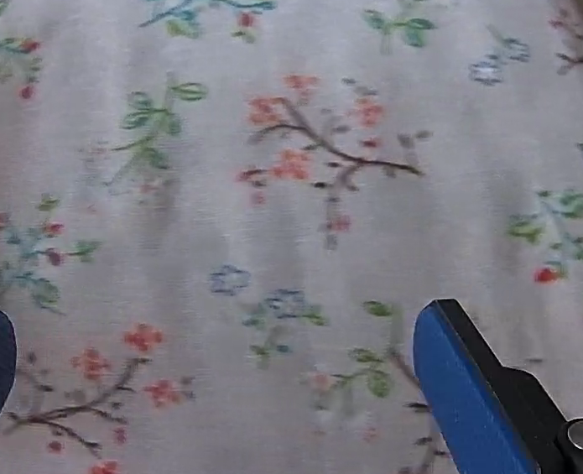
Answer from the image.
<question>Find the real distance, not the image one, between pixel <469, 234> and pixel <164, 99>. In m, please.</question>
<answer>About 0.110 m.</answer>
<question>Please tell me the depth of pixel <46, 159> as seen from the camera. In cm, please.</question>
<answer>Estimated at 19.1 cm.</answer>
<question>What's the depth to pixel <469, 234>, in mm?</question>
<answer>The depth is 184 mm.</answer>
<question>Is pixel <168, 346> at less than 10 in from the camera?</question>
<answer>yes</answer>
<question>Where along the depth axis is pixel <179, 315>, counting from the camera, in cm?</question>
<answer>I'd estimate 18.2 cm.</answer>
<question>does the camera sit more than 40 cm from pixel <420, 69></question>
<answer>no</answer>
